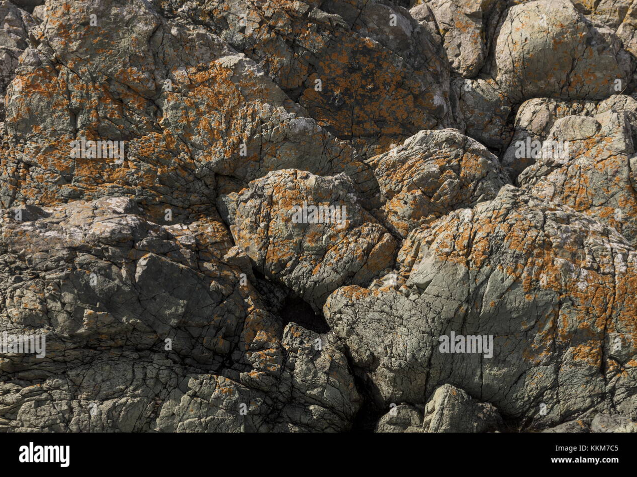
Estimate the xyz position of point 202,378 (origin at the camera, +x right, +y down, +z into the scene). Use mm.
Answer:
(-2725, 3279, 13220)

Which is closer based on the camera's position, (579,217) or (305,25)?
(579,217)

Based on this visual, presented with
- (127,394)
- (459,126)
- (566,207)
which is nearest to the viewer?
(127,394)

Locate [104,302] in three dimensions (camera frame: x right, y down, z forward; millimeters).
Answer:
(-4915, 1461, 12955)

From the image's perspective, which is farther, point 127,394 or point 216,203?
point 216,203

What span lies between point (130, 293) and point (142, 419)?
2.87m

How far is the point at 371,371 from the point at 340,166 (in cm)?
613

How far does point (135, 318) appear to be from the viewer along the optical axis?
516 inches

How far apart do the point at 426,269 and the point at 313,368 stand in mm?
3744

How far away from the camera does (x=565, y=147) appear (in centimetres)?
1773

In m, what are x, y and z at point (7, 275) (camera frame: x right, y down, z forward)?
(-7.13, 0.84, 12.97)

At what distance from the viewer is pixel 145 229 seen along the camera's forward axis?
1409 centimetres

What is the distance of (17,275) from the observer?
12948 mm

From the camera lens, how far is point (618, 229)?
1640cm

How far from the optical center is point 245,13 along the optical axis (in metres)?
18.1

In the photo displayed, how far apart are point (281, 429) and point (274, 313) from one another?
3046 millimetres

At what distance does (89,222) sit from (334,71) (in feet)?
29.2

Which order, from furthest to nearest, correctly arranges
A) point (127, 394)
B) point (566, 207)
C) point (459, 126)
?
1. point (459, 126)
2. point (566, 207)
3. point (127, 394)

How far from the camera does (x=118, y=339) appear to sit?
13111mm

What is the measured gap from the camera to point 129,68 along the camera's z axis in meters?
16.4

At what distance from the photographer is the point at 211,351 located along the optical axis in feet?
45.0

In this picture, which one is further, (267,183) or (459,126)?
(459,126)

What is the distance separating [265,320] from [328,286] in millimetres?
1844
